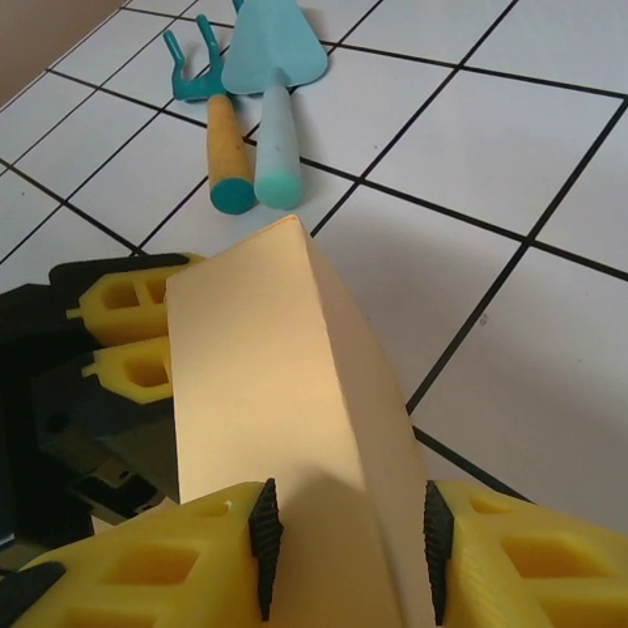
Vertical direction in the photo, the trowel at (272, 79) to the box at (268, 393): down.
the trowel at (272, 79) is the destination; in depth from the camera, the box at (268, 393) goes farther
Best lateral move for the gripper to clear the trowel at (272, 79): right.
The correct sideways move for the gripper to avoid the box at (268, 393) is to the right.
